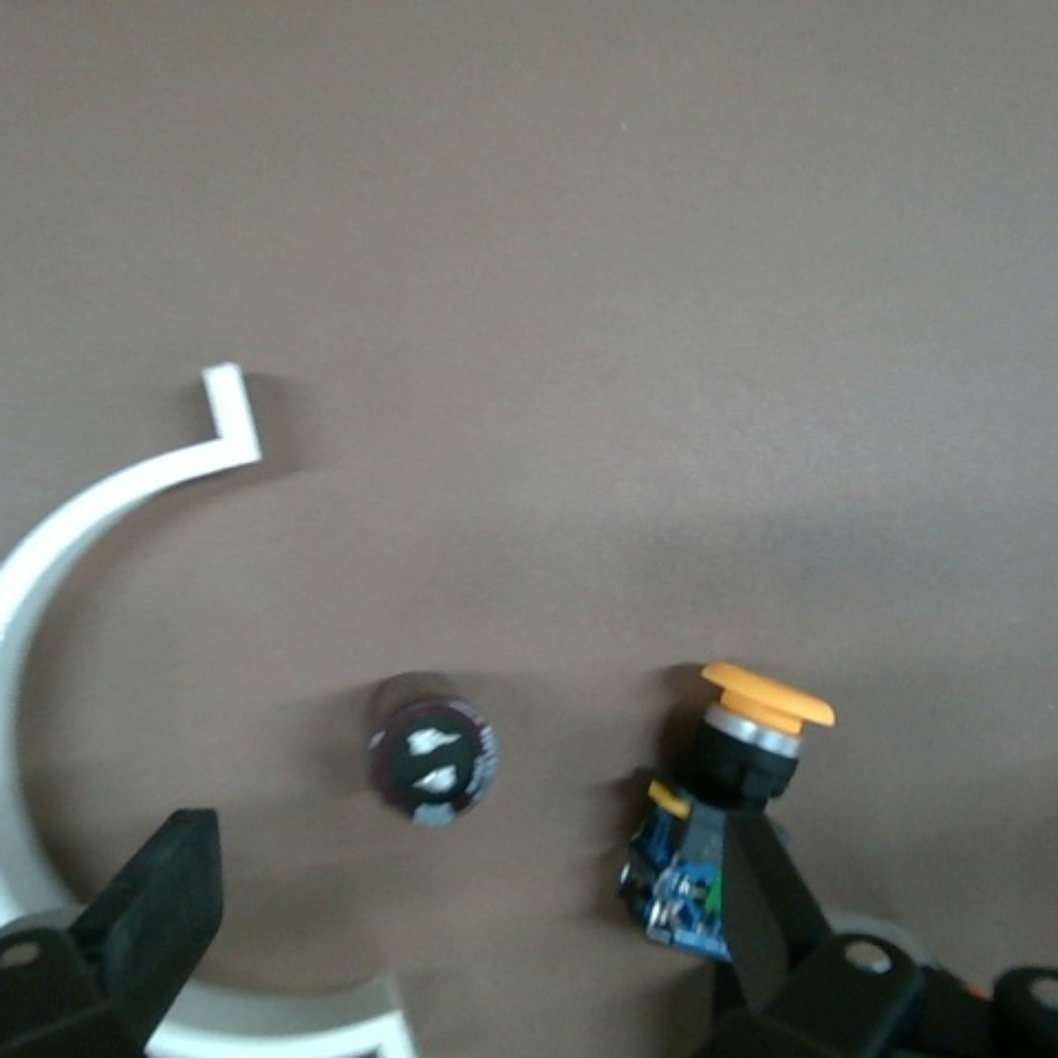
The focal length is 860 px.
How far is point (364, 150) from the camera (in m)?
0.243
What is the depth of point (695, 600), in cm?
26.1
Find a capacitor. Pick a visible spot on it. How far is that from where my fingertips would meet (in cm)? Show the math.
Where the fingertips would meet: at (471, 861), depth ≈ 16.4 cm
Capacitor: at (435, 759), depth ≈ 19.8 cm
Ahead = object depth - fingertip depth = 19.8 - 16.4 = 3.4 cm
Right of the fingertips ≈ -1.0 cm
Down from the fingertips ≈ -1.1 cm
Distance = √(ahead² + right² + down²) = √(3.4² + (-1.0)² + (-1.1)²) = 3.7 cm
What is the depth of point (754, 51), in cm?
26.9
